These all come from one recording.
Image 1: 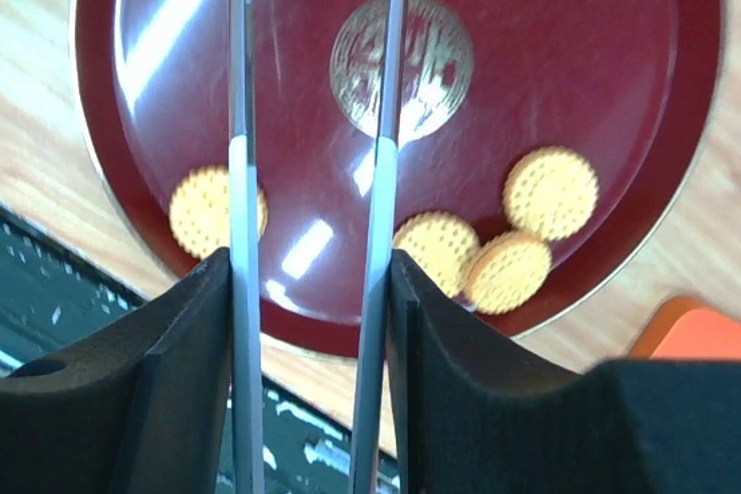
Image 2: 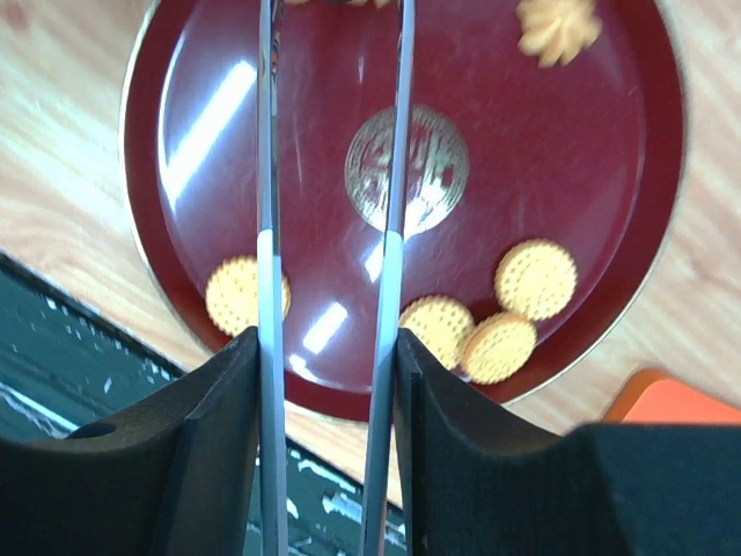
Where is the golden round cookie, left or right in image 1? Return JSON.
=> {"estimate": "right"}
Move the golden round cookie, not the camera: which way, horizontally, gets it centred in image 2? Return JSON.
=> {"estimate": "left"}
